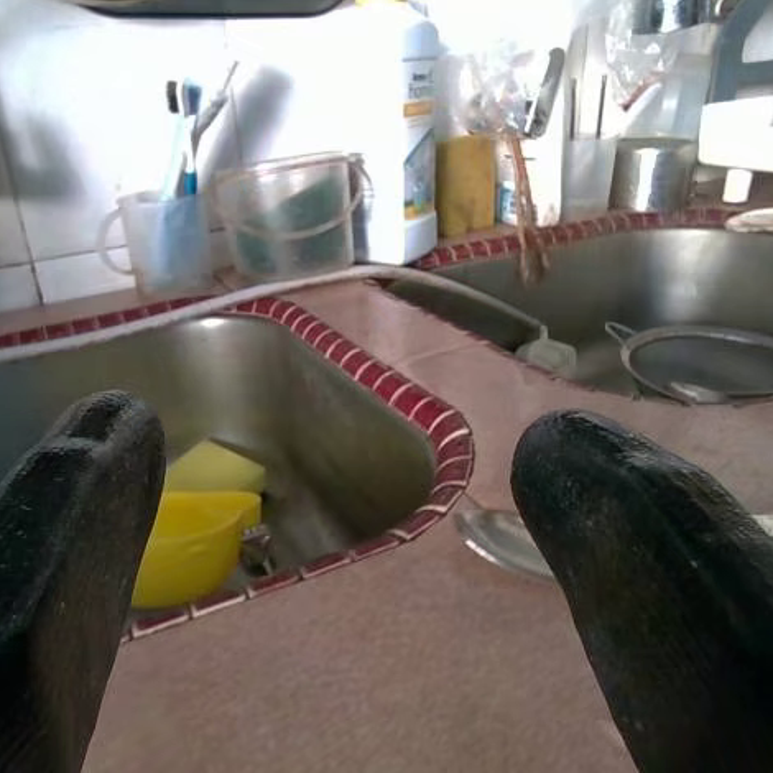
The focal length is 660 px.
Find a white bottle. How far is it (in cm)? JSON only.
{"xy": [393, 48], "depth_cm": 50.0}
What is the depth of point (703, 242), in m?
0.66
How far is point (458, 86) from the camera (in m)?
0.60
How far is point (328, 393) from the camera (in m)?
0.43
